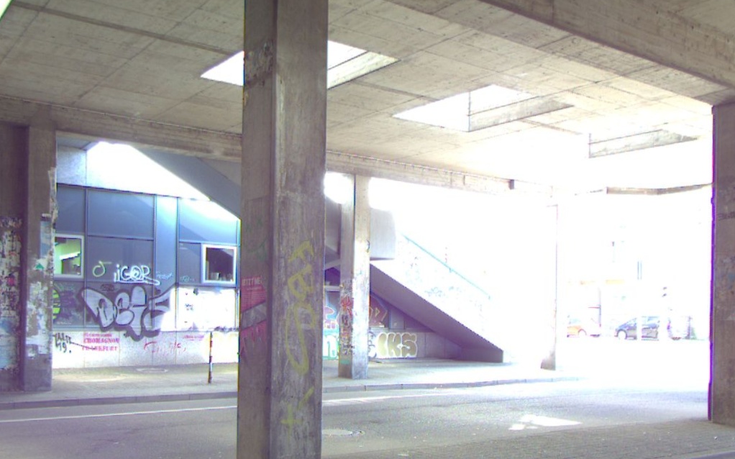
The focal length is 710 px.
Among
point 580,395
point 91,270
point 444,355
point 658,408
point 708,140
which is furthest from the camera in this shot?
point 444,355

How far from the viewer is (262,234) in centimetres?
519

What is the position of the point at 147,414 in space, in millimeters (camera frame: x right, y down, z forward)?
(-3066, 2457, 9393)

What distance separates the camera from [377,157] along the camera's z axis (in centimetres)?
1676

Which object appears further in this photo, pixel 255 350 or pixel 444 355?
pixel 444 355

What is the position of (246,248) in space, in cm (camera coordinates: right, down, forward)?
(-93, 14, 538)

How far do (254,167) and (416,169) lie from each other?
12.4 meters

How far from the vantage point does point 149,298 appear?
1662cm

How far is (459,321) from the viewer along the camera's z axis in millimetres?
20836

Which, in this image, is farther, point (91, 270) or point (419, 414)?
point (91, 270)

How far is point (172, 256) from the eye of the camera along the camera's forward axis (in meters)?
17.1

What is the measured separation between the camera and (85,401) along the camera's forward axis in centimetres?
1055

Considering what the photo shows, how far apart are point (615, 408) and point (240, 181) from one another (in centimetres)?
808

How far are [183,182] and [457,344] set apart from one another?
1034 cm

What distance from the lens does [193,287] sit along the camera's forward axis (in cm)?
1739

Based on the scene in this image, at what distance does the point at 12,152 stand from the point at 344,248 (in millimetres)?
7344

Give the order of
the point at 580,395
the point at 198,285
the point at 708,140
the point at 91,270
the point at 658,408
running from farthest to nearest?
the point at 198,285
the point at 91,270
the point at 580,395
the point at 658,408
the point at 708,140

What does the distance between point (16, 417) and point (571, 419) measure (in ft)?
24.7

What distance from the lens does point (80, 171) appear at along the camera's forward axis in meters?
15.8

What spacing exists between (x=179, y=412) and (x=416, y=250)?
36.4ft

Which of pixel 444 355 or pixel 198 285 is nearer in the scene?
pixel 198 285

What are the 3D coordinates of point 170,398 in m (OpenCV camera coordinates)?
(-3.23, 2.66, 11.14)

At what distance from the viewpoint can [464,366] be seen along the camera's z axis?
60.3 ft
